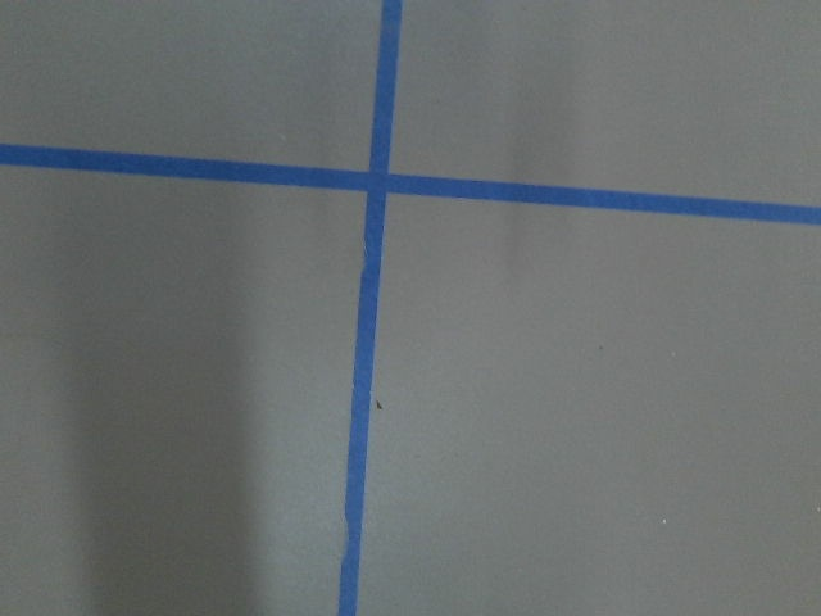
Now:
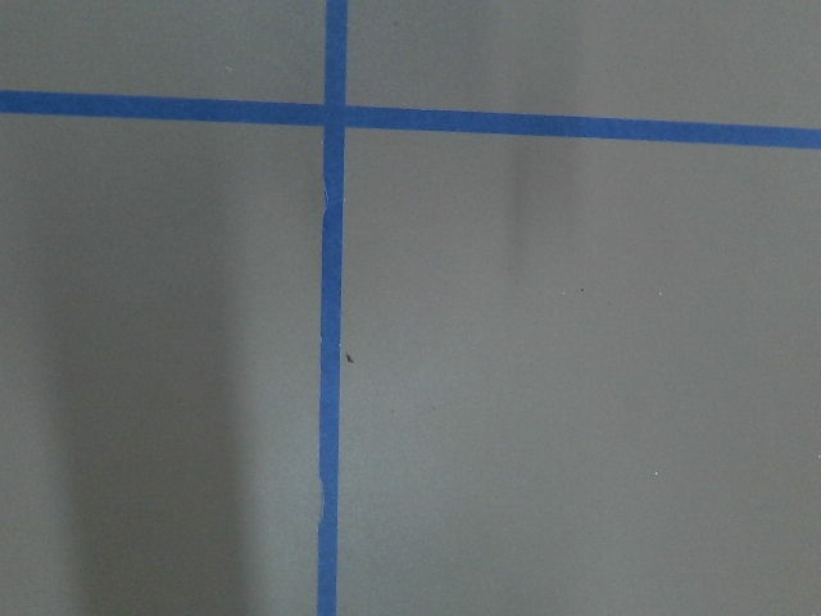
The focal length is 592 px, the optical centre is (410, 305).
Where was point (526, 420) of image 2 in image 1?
[541, 469]
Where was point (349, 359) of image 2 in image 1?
[379, 406]
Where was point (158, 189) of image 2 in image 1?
[211, 242]
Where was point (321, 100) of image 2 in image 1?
[366, 168]
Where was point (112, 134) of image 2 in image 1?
[171, 191]
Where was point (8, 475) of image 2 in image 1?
[52, 504]
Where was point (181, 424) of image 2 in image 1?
[218, 461]
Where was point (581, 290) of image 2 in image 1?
[597, 350]
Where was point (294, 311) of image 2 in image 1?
[330, 359]
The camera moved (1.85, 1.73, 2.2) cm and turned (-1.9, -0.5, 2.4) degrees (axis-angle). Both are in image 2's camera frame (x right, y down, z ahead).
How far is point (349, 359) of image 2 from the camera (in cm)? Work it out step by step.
Match in image 1: (379, 406)
Lens distortion: small
With the camera's turn undone = (379, 406) rotated by (1.9, 0.5, -2.4) degrees = (388, 387)
Parallax in x = 388 - 349 = 39 px
Pixels from centre = 388 - 410 = -22 px
Depth = (focal length × move right - pixels from centre × move ahead) / parallax = (592 × 1.85 - (-22) × 2.2) / 39 = (1095.2 - (-48.4)) / 39 = 1143.6 / 39 = 29.3 cm
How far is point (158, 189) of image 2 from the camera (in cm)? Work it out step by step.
Match in image 1: (211, 242)
Lens distortion: small
With the camera's turn undone = (211, 242) rotated by (1.9, 0.5, -2.4) degrees = (213, 231)
Parallax in x = 213 - 158 = 55 px
Pixels from centre = 213 - 410 = -197 px
Depth = (focal length × move right - pixels from centre × move ahead) / parallax = (592 × 1.85 - (-197) × 2.2) / 55 = (1095.2 - (-433.4)) / 55 = 1528.6 / 55 = 27.8 cm
